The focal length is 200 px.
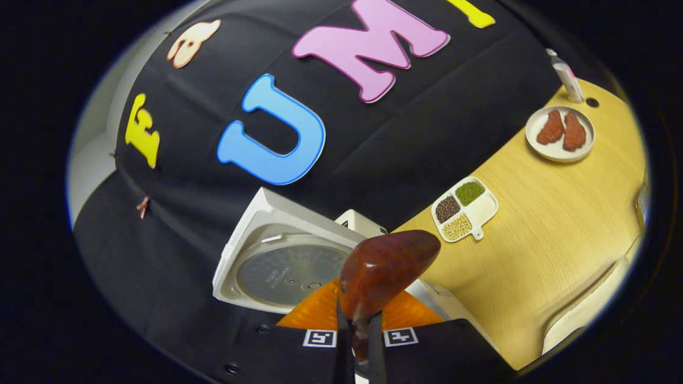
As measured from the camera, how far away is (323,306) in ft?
0.301

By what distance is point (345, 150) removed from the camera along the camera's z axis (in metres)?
0.540

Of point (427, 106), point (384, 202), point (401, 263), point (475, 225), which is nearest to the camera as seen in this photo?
point (401, 263)

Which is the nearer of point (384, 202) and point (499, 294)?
point (499, 294)

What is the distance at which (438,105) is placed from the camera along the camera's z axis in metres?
0.450

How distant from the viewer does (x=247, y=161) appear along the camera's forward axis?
51.6cm

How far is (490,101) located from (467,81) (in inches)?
4.39

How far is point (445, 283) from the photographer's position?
34.2 centimetres

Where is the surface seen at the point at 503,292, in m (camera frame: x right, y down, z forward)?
(0.289, 0.211, 0.212)

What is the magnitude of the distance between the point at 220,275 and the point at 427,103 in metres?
0.615

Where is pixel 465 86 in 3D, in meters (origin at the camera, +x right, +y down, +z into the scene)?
(0.354, -0.351, 0.401)

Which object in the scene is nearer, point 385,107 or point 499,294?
point 499,294

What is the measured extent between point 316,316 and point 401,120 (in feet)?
1.755

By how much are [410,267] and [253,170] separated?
0.552 m

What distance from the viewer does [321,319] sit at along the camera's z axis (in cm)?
7.9

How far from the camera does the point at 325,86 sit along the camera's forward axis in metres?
0.444

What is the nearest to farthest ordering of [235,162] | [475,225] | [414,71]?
[475,225] < [414,71] < [235,162]

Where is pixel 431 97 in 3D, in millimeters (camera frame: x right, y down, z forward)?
(243, -300, 439)

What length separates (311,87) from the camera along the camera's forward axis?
444mm

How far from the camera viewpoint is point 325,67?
1.351 feet

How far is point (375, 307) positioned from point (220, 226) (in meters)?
0.650

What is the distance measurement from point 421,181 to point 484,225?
27.7cm

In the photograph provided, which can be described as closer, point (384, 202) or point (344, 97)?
point (344, 97)
